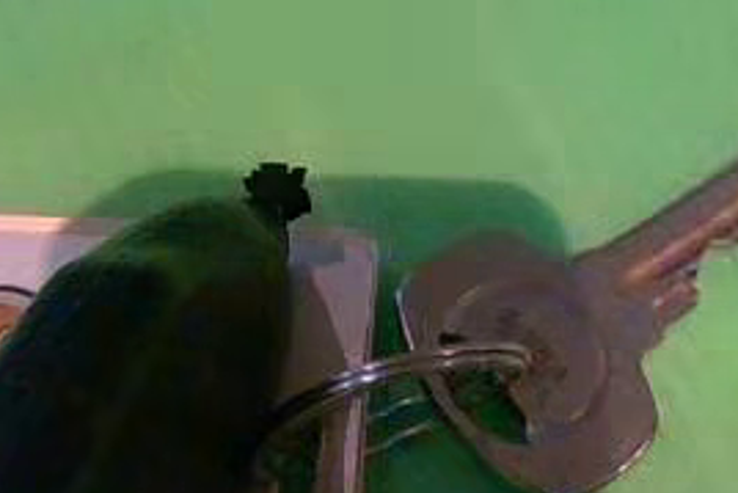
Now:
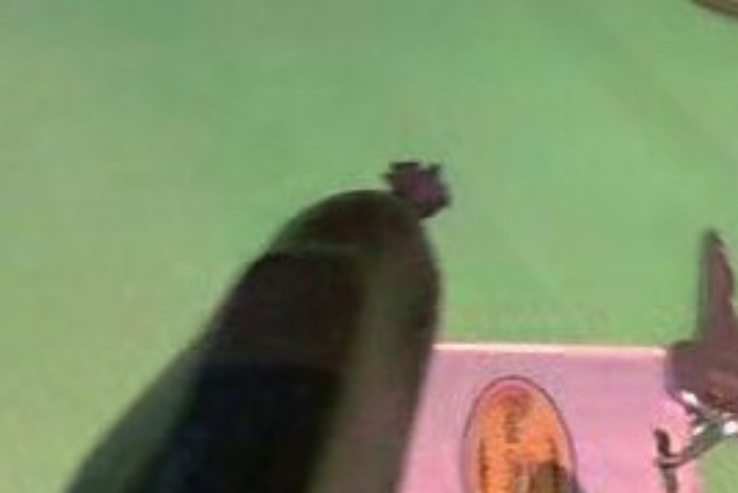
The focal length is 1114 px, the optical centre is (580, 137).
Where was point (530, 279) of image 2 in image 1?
[508, 141]
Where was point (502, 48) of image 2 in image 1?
out of view
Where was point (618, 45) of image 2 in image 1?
out of view
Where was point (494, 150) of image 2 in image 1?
out of view
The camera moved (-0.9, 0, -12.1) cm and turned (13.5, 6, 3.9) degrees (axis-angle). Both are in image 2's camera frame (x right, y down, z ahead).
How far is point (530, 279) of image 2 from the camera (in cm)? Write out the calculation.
In image 1: (508, 141)
Lens distortion: small
Without the rotation = (508, 141) rotated by (-13.5, -6, -3.9) degrees = (395, 420)
Disparity in y = 420 - 279 = 141 px
Pixels from centre = 420 - 137 = 283 px
Depth = (focal length * move down - pixels from centre * move ahead) / disparity = (1114 * 0 - 283 * (-12.1)) / 141 = (0 - (-3424.3)) / 141 = 3424.3 / 141 = 24.3 cm
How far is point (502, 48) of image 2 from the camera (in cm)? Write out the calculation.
In image 1: out of view, so can't triangulate
Depth by eye ~ 29.5 cm
